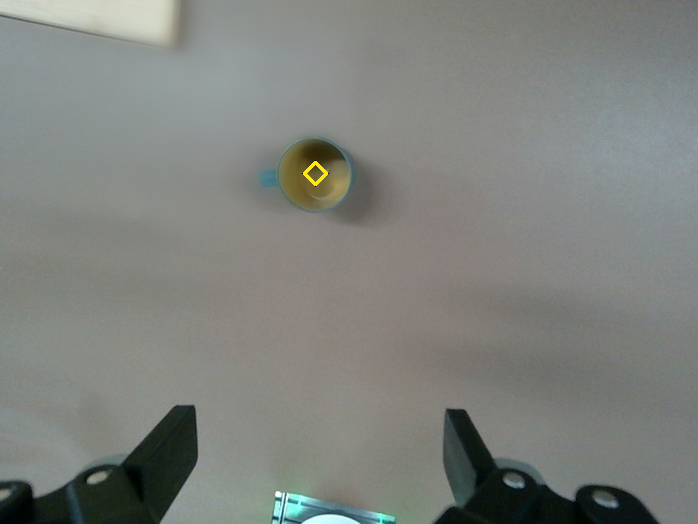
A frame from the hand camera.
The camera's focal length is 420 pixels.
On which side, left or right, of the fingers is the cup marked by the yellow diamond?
Left, that's it.
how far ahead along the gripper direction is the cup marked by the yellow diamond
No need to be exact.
40 centimeters.
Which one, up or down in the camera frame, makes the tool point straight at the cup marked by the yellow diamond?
Up, in the camera frame.
